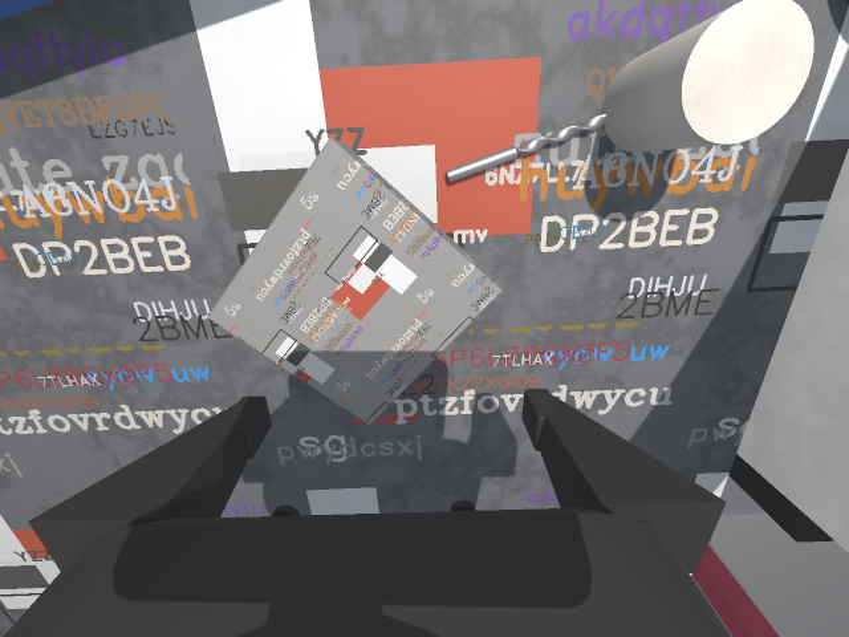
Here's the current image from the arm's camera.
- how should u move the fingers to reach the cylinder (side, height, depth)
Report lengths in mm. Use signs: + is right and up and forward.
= [+93, +102, +13]
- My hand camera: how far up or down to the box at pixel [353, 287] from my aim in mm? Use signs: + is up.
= +34
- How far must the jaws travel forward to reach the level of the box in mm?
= 34
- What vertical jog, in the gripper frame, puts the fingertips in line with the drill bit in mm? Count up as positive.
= +87
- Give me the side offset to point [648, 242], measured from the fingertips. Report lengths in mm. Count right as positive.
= +116
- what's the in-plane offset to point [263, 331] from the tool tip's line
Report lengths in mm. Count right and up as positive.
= [-59, +15]
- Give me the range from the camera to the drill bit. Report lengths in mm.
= 147
